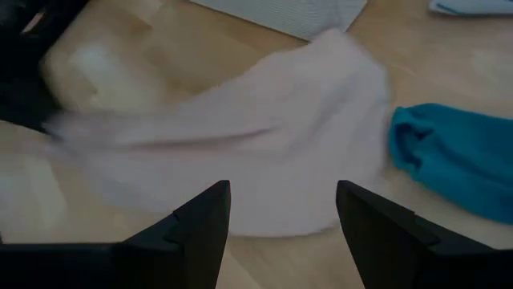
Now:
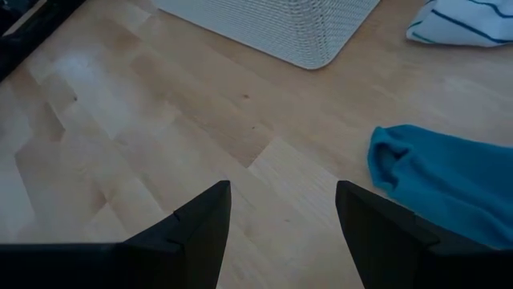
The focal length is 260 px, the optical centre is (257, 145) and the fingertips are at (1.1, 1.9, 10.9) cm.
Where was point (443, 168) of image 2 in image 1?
[470, 148]
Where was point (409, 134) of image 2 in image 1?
[433, 113]
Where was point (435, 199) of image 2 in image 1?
[461, 180]
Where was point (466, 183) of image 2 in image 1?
[494, 163]
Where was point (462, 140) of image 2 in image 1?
[489, 118]
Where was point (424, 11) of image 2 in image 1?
out of view
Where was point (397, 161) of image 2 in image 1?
[420, 142]
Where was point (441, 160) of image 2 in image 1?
[468, 140]
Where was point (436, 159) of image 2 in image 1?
[462, 139]
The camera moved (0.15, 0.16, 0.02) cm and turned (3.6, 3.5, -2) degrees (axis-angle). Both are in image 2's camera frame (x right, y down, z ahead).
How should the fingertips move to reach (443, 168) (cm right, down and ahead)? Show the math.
Match in image 1: (470, 148)
Lens distortion: small
Corrected for the turn = (470, 148) rotated by (-3.6, -3.5, 2) degrees = (445, 171)
Shift in y = 171 - 168 = 3 px, too small to triangulate
Depth ≈ 18.6 cm
Right of the camera ≈ 13.5 cm
Down from the camera ≈ 1.6 cm
From the fingertips = (right, down, depth) - fingertips = (13.5, 1.6, 18.6) - (1.1, 1.9, 10.9) = (12.4, -0.3, 7.7) cm
Between the fingers? no
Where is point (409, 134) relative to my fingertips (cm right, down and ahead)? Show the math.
Match in image 1: (433, 113)
Lens distortion: small
Corrected for the turn = (433, 113) rotated by (-3.6, -3.5, 2) degrees = (411, 136)
Shift in x = 411 - 409 = 2 px, too small to triangulate
Depth ≈ 20.4 cm
Right of the camera ≈ 12.1 cm
Down from the camera ≈ -0.9 cm
From the fingertips = (right, down, depth) - fingertips = (12.1, -0.9, 20.4) - (1.1, 1.9, 10.9) = (11.0, -2.8, 9.5) cm
Between the fingers? no
